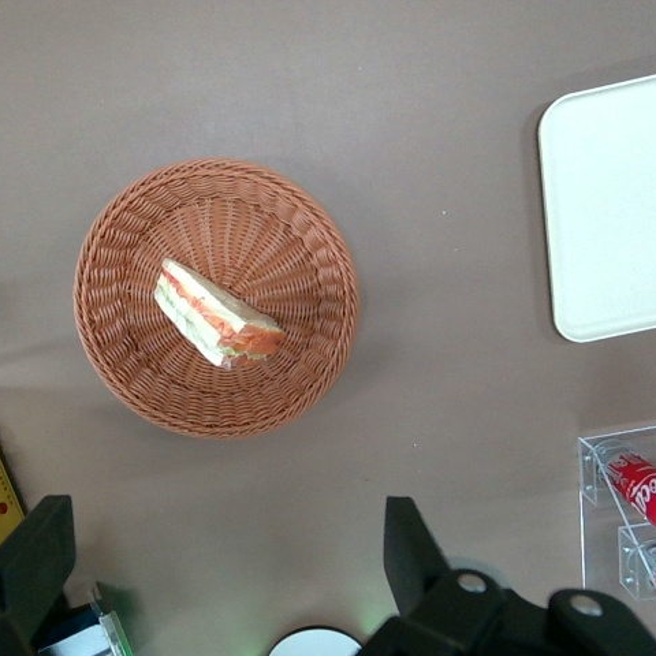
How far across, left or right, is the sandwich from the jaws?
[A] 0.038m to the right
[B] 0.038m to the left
[B] 0.038m to the left
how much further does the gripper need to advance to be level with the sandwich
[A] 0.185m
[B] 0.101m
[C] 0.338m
[C] 0.338m
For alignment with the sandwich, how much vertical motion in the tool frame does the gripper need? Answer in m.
0.016m up.
